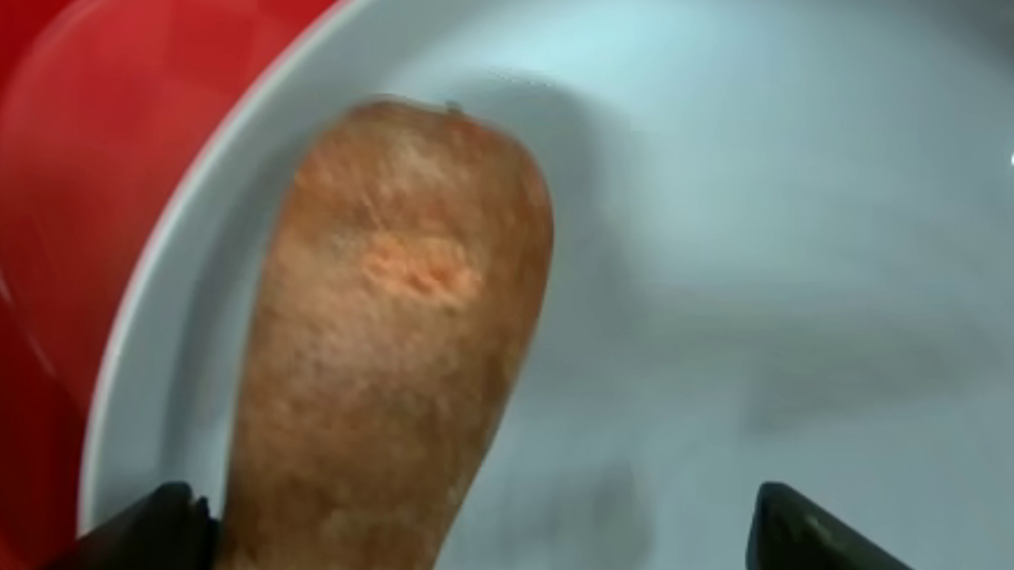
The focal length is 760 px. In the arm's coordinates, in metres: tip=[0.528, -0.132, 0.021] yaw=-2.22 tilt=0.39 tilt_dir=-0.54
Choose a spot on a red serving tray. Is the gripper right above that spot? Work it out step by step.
Red serving tray: at (85, 3)
Going straight down, the gripper lands at: (475, 522)
Error right in the image ≈ -0.060 m
Error up in the image ≈ 0.069 m
Image right, in the arm's axes = (cos(yaw), sin(yaw)) = (cos(-2.22), sin(-2.22)) = (-0.605, -0.797)
Image up, in the arm's axes = (-sin(yaw), cos(yaw)) = (0.797, -0.605)
Move = error right · image right + error up · image up = -0.060 · (-0.605, -0.797) + 0.069 · (0.797, -0.605) = (0.091, 0.006) m
Goal = tip + move = (0.528, -0.132) + (0.091, 0.006) = (0.619, -0.126) m
Distance to move = √(0.091² + 0.006²) = 0.091 m
Lined up (within 0.02 m)? 0.091 ≥ 0.02, so no
